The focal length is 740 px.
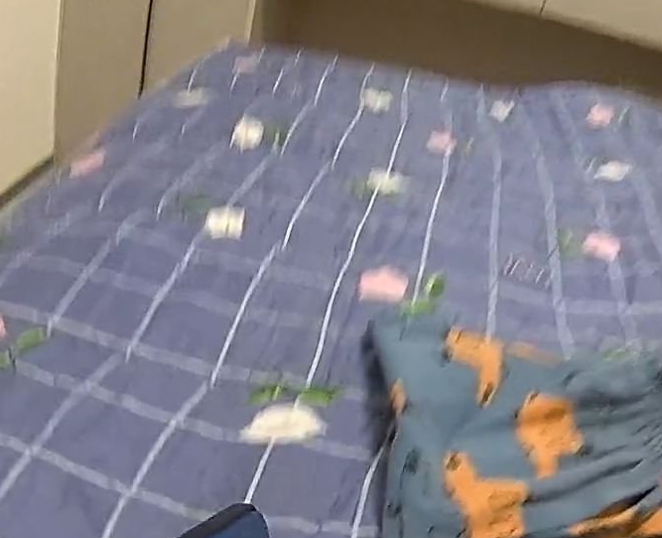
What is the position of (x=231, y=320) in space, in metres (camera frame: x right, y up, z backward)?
(-0.078, -0.038, -0.577)

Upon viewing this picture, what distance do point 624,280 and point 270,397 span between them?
16.66 inches

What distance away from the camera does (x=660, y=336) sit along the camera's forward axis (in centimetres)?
63.6

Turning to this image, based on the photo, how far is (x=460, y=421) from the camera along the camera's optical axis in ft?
1.553

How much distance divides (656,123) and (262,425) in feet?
3.330

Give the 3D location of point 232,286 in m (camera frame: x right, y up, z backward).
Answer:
(-0.082, -0.014, -0.619)

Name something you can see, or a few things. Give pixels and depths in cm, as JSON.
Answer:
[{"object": "bed", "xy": [102, 294], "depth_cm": 58.1}]

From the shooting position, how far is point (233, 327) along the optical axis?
22.48 inches

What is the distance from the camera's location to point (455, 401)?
0.482 m

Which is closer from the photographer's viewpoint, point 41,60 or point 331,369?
point 331,369

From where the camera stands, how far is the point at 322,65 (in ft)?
4.216

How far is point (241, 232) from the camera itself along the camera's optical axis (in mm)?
703

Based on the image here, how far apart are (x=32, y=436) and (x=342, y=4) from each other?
1.686 metres

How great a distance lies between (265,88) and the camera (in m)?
1.117

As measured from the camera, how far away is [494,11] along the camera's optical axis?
5.966 feet

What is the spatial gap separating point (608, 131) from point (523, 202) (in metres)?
0.358

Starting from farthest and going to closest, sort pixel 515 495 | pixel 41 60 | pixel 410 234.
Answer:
pixel 41 60 > pixel 410 234 > pixel 515 495

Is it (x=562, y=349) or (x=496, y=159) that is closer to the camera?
(x=562, y=349)
